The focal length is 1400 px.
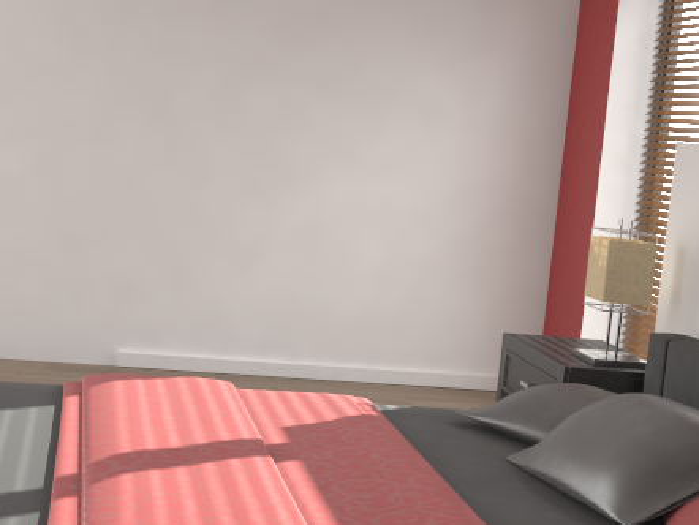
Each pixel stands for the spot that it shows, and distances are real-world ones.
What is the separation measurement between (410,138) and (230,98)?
82cm

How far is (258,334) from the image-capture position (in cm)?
623

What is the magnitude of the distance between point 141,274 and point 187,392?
2.32 metres

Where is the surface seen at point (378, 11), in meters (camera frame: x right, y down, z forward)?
(0.13, -1.11, 6.16)

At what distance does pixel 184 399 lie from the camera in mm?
3769

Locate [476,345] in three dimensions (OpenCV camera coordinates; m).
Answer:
(0.58, 0.38, 6.42)

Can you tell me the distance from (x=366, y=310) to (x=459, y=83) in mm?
1105

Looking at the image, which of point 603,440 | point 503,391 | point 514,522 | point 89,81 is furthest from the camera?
point 89,81

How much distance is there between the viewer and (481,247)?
6366mm

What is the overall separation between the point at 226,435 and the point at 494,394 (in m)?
3.11

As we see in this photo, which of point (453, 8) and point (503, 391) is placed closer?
point (503, 391)

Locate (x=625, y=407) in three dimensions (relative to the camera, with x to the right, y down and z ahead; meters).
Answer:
(0.67, 0.35, 3.39)

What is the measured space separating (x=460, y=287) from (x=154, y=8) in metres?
1.83

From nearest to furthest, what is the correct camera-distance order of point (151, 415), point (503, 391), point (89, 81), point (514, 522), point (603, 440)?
point (514, 522) < point (603, 440) < point (151, 415) < point (503, 391) < point (89, 81)

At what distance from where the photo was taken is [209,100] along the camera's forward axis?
19.9 ft

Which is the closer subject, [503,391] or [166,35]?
[503,391]

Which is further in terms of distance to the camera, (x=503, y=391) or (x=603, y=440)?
(x=503, y=391)

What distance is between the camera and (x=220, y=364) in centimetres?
619

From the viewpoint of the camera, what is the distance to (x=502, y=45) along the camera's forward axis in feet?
20.6

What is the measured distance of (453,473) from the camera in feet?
11.3

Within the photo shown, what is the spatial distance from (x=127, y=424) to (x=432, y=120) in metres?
3.17

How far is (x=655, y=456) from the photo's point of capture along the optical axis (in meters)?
3.10

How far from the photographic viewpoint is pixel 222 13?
6.05m
